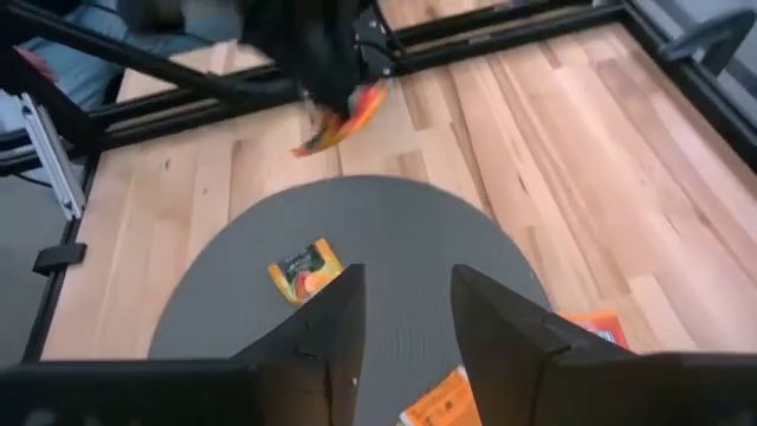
Question for the scene: gripper goes 50 centimetres ahead in its facing direction — is the grey disc located at 400,228 still beyond it? (Y/N)
Answer: N.
How far away along the pointing direction is the orange tea packet located at 305,271 from the gripper fingertips (cm)?
Answer: Around 23.4 centimetres.
How far left or right should I steer the arm to line up with the orange tea packet located at 305,271 (cm)?
Answer: Left: 7.8 centimetres.
